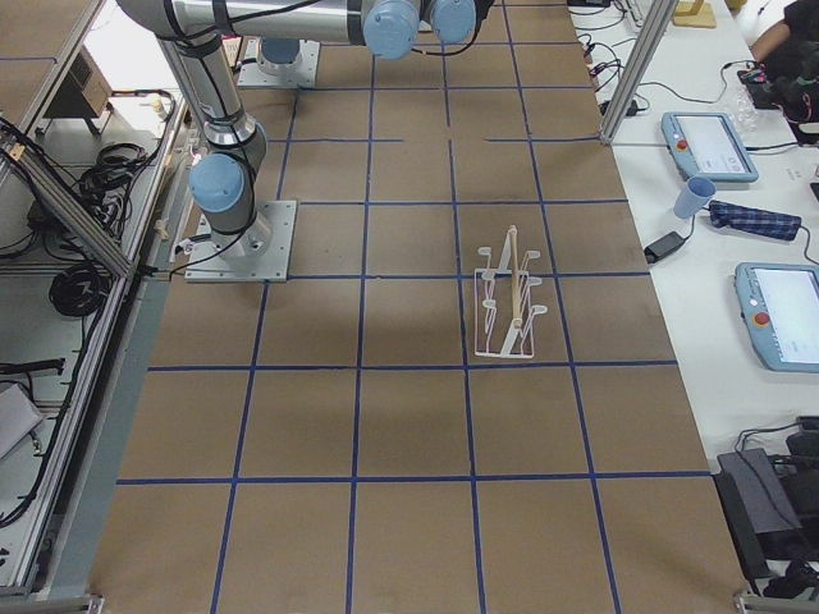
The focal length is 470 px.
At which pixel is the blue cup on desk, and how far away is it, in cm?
(698, 189), 131.5 cm
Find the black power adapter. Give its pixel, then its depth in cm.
(653, 252), 127.4 cm
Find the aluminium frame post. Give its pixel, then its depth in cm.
(646, 55), 115.5 cm
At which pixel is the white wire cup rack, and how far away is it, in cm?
(503, 293), 114.3 cm
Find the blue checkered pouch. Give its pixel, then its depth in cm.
(722, 214), 133.0 cm
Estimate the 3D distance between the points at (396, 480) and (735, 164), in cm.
135.2
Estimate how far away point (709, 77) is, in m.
1.68
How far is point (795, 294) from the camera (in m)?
1.20
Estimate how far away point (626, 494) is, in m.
0.93
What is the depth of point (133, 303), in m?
2.07
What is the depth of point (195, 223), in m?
1.26
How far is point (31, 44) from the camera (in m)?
1.63
